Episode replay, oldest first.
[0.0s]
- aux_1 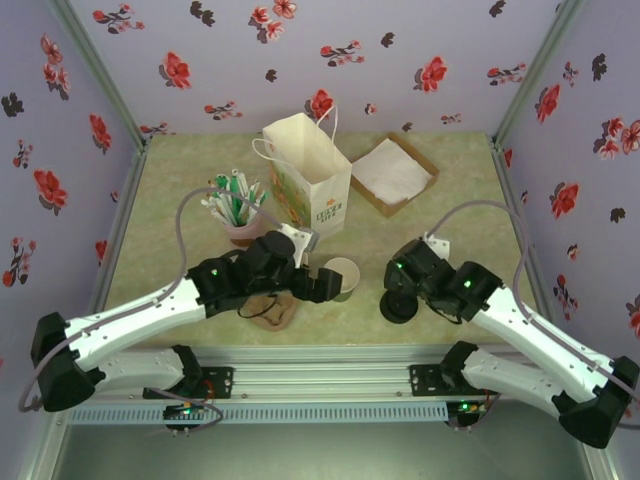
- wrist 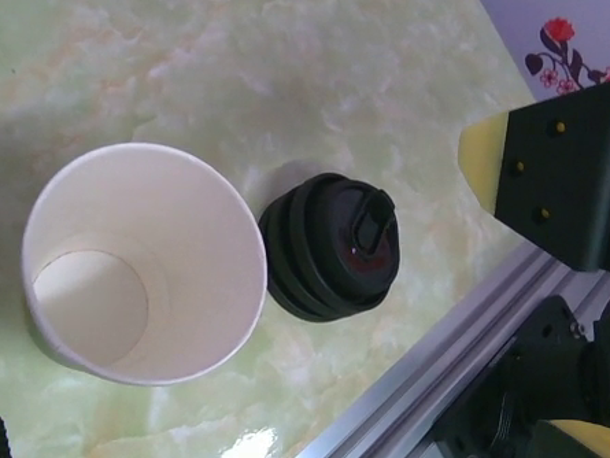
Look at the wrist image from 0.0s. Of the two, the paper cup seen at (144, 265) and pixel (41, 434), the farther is the paper cup seen at (144, 265).
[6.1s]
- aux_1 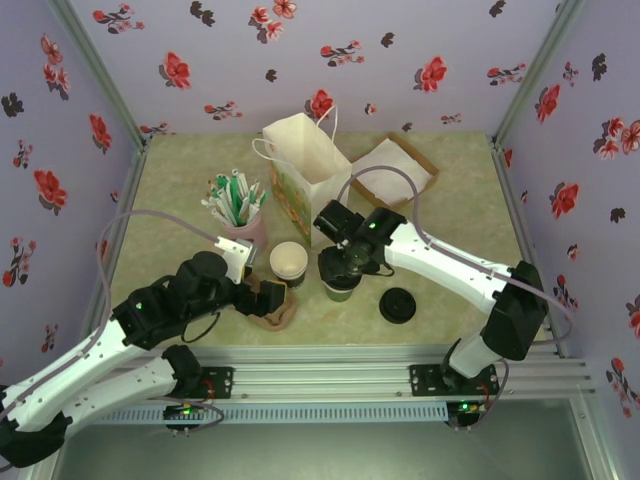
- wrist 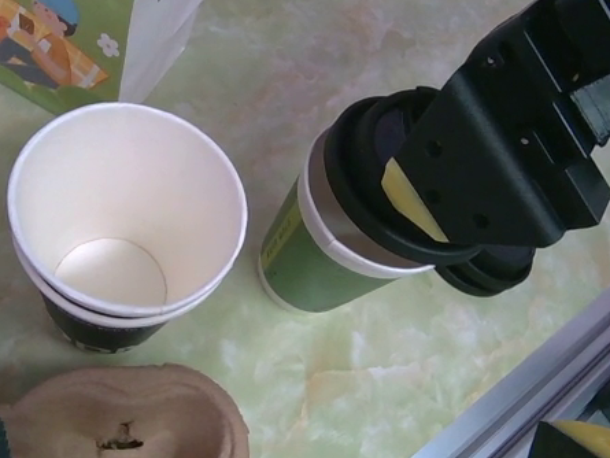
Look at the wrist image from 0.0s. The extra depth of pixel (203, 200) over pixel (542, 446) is 4.9 in.
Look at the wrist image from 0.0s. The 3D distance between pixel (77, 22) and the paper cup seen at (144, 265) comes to 6.1 in.
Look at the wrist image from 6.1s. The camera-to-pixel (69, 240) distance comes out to 10.7 in.
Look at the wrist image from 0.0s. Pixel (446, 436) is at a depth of 14.7 in.
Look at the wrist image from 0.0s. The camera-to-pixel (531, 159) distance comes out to 7.1 in.
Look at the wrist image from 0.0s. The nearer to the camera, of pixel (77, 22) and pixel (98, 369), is pixel (98, 369).
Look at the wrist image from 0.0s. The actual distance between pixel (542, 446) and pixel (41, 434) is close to 9.1 in.
